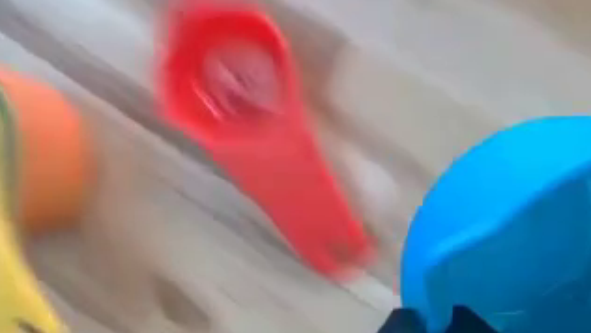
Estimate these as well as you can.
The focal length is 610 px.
Calculate the distance from the teal measuring cup at 586,296 to the point at 264,27.
A: 73.4 cm B: 36.9 cm C: 18.6 cm D: 9.3 cm
Answer: C
please estimate depth for the teal measuring cup at 586,296
A: 2.7 cm B: 12.4 cm C: 5.8 cm D: 1.3 cm
Answer: B
From the camera's point of view, is the point at 133,130 or the point at 410,199 farther away?
A: the point at 133,130 B: the point at 410,199
Answer: A
what depth is the point at 264,27 at
A: 27.0 cm B: 44.1 cm
Answer: A
Quick one: depth of the point at 309,287?
A: 28.2 cm B: 12.9 cm
Answer: A
